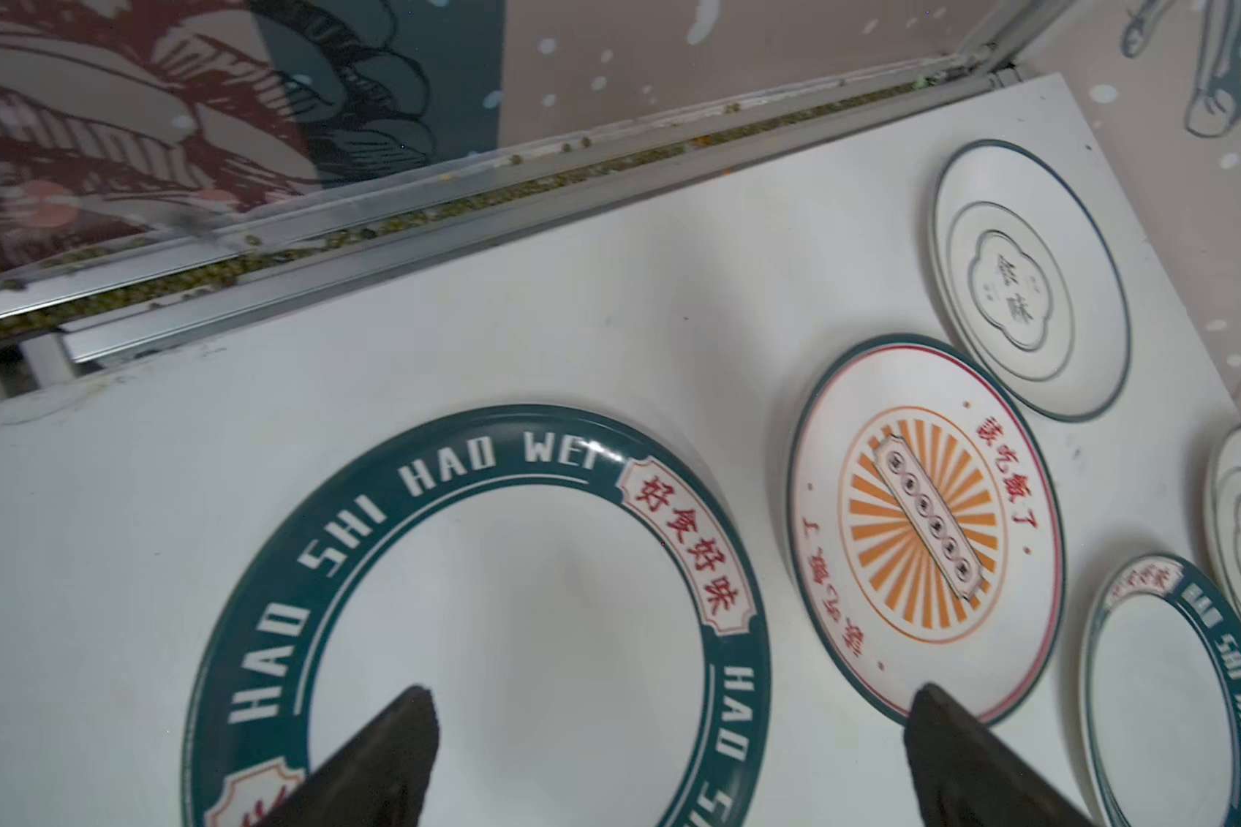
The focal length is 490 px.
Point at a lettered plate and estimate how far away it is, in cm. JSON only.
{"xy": [518, 564], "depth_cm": 18.3}
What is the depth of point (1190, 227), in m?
0.40
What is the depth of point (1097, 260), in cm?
35.3
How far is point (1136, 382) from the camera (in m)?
0.36
